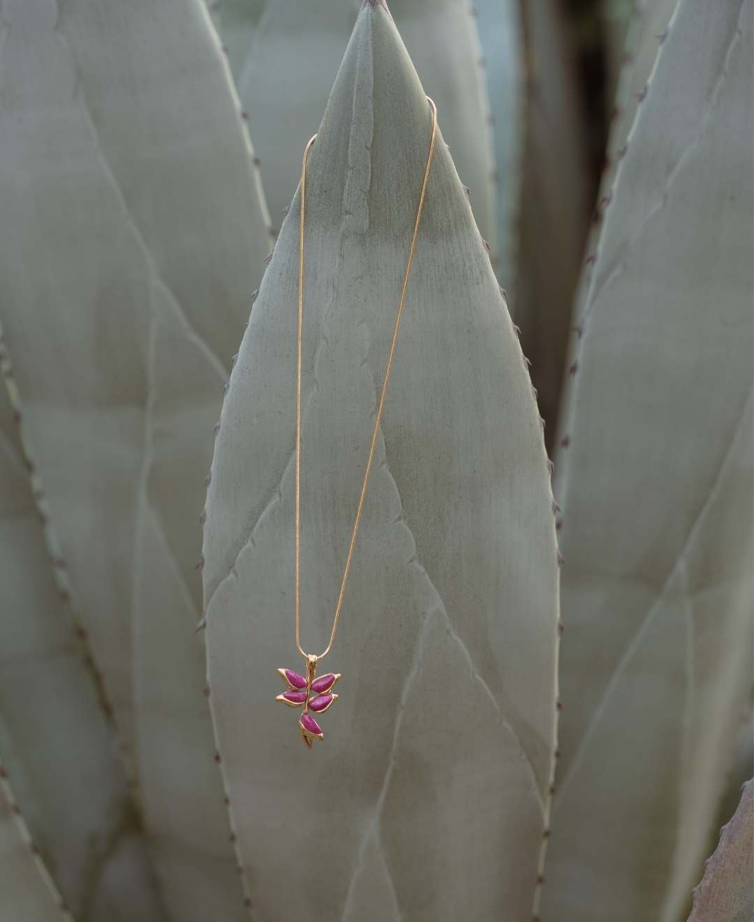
What depth would a depth sensor at the camera report for the spot at (725, 535) in millimeters? Answer: 702mm
How much distance separates the camera from the necklace in millimeters? Answer: 629mm
For this image, determine the depth of the pendant @ (308, 697). Report lengths in millimeters. Answer: 624mm
Please report the distance between the lens and the spot at (505, 754). Report lengths in millimeters. Answer: 646mm
If you stretched a string from the necklace @ (294, 682) straight to the pendant @ (308, 697), how long would it be in millimeters? Answer: 9mm
nearer the camera? the spot at (618, 544) or the spot at (265, 379) Answer: The spot at (265, 379)
how far between the spot at (725, 535) and the spot at (505, 754)
Report lengths in millimeters. Answer: 136mm
What's the spatial distance between the spot at (618, 544) and the spot at (265, 379) in millimeters? Answer: 194mm
